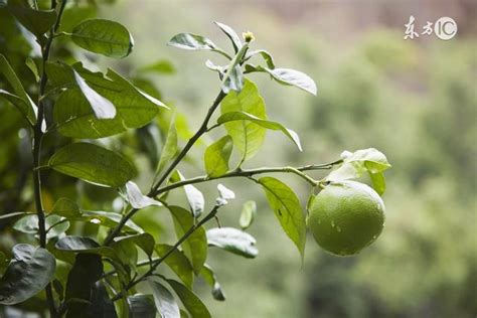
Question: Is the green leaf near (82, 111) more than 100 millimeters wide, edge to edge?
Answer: No.

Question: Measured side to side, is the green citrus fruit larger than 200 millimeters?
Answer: No.

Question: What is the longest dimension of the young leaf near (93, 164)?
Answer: 75 millimeters.

